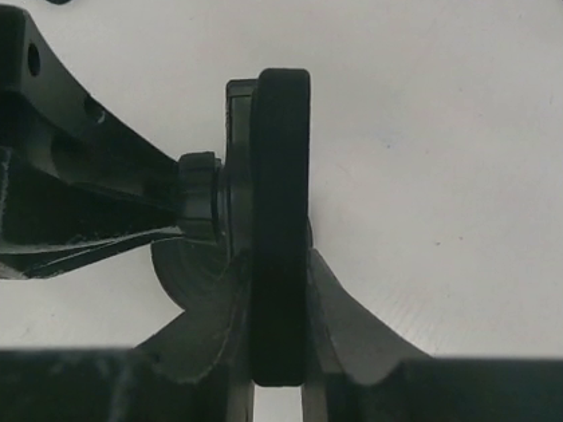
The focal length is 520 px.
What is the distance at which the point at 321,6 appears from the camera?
1.331 ft

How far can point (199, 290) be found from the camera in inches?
13.97

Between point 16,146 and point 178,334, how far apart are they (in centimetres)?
7.6

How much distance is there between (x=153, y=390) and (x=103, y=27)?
42.8 cm

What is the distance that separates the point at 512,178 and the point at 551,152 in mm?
35

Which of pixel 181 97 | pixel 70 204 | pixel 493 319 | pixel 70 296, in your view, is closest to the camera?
pixel 70 204

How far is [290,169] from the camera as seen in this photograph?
4.64 inches

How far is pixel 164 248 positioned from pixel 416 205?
17.9 centimetres

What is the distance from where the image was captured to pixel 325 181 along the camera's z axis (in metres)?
0.378

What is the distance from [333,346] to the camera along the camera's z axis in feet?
0.263

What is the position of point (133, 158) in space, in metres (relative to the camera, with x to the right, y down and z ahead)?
(-0.049, -0.017, 0.173)

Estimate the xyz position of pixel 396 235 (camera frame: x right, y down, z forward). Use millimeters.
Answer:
(80, 17, 367)

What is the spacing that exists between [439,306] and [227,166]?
0.237m

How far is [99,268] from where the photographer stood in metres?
0.377

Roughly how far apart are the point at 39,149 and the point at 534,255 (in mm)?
327

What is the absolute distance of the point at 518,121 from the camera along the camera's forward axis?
0.376 meters

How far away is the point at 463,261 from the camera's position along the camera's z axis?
360 millimetres

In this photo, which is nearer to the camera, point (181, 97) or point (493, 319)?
point (493, 319)

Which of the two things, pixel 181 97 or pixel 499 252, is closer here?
pixel 499 252

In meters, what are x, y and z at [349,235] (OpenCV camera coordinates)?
(0.048, 0.017, 0.369)

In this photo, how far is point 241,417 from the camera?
86 mm

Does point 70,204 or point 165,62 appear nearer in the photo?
point 70,204

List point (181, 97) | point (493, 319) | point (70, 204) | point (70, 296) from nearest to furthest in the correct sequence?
point (70, 204), point (493, 319), point (70, 296), point (181, 97)
